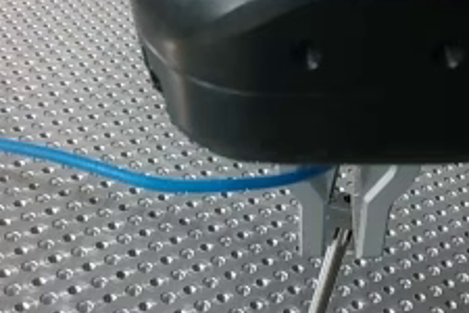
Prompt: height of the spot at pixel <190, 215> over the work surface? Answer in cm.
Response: 0.0 cm

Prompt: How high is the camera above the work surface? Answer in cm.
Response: 26.9 cm

